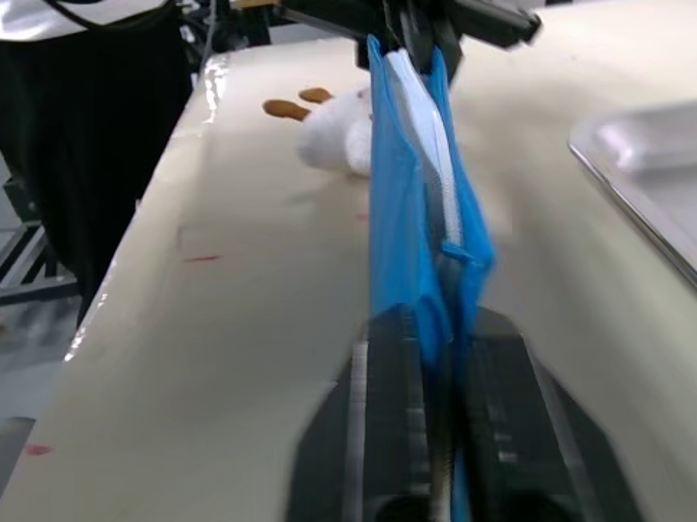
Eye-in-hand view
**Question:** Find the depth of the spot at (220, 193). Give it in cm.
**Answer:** Approx. 32.5 centimetres

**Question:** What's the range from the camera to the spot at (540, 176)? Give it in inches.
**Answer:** Approx. 11.0 inches

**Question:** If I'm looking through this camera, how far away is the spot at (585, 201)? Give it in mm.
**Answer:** Approx. 250 millimetres

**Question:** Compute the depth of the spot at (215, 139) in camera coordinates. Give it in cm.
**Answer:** Approx. 41.5 centimetres

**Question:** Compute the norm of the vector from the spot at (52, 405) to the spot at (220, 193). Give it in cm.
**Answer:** Approx. 16.4 centimetres

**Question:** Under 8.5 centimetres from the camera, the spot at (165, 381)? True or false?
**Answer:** False

